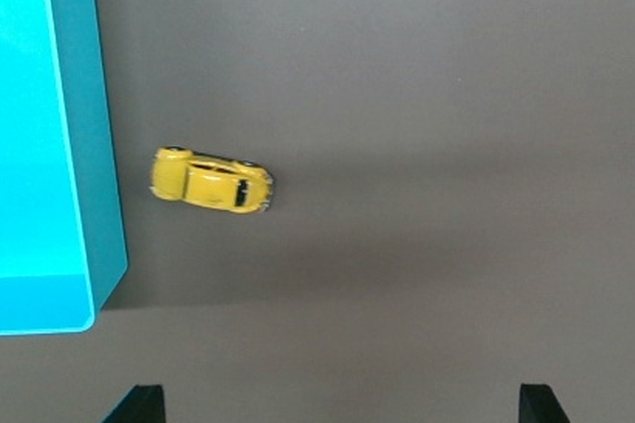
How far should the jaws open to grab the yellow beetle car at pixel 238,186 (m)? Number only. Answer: 0.047
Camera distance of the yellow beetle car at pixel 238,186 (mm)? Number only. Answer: 539
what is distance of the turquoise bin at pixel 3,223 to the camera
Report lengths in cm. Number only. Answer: 56.8
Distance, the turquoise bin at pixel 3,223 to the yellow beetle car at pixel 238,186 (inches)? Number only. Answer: 9.3
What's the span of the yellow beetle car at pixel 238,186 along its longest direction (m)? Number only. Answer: 0.110
